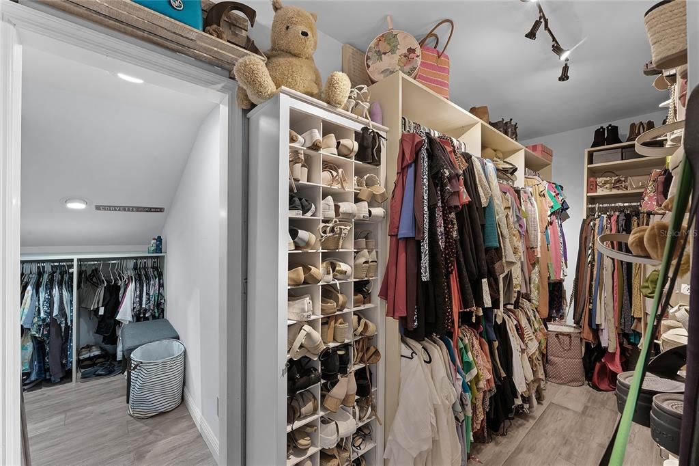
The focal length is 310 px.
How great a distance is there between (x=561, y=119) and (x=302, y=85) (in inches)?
117

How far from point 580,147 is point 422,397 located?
132 inches

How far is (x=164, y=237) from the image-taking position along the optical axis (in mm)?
3355

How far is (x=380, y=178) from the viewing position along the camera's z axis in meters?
1.64

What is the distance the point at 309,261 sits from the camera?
145cm

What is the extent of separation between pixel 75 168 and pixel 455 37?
292cm

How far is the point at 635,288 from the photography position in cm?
256

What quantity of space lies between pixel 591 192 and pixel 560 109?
93 cm

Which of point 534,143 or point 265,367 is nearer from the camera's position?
point 265,367

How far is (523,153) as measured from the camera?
9.02ft

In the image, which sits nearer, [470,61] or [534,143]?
[470,61]

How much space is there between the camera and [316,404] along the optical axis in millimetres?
1391

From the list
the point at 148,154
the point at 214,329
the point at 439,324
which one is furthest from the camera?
the point at 148,154

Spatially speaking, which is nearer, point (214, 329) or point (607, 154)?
point (214, 329)

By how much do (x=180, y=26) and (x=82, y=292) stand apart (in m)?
3.20

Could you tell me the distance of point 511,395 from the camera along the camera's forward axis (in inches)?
83.5

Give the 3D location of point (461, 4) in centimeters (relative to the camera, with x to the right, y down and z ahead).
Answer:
(57, -117, 156)

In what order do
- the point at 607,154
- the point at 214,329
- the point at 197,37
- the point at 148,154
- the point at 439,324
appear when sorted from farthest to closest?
the point at 607,154 → the point at 148,154 → the point at 214,329 → the point at 439,324 → the point at 197,37

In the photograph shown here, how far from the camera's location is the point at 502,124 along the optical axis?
8.71ft

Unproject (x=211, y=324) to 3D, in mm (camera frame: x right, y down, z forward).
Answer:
(-902, 598, 2002)

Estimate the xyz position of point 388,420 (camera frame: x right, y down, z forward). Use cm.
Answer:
(21, 100, 163)

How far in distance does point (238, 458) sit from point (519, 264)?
2110 millimetres

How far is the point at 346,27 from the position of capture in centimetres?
173
